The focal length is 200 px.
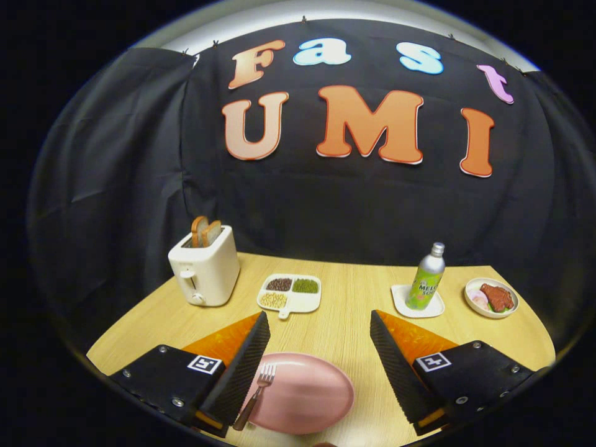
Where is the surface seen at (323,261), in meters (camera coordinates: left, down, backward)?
(-0.104, 0.176, -0.815)

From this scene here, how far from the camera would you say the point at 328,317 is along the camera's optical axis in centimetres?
42.2

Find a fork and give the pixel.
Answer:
(256,394)

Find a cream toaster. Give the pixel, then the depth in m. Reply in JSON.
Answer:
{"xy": [205, 268], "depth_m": 0.406}

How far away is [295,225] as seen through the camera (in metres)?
0.792

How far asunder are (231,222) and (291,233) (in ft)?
0.962

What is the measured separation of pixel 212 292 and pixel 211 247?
0.401ft

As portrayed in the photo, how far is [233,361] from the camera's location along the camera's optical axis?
0.074 metres

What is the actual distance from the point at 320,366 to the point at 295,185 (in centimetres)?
63.5

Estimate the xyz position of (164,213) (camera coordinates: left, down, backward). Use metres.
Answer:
(0.604, -0.059, -0.777)

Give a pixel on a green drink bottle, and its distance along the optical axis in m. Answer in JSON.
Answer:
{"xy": [426, 279], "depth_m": 0.361}

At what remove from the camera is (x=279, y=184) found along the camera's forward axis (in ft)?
2.433

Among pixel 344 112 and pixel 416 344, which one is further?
pixel 344 112

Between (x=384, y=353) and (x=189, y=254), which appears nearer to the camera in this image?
(x=384, y=353)

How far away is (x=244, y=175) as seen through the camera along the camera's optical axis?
2.532ft

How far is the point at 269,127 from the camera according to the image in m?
0.658

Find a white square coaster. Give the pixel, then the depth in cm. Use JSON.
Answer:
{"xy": [419, 312], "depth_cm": 38.4}

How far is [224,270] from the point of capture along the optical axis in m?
0.474

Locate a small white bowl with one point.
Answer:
(491, 298)

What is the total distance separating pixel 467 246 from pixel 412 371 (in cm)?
82.6

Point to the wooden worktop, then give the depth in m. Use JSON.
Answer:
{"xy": [346, 298], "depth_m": 0.490}

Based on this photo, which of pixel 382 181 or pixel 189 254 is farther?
pixel 382 181

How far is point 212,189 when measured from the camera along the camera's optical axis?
853mm
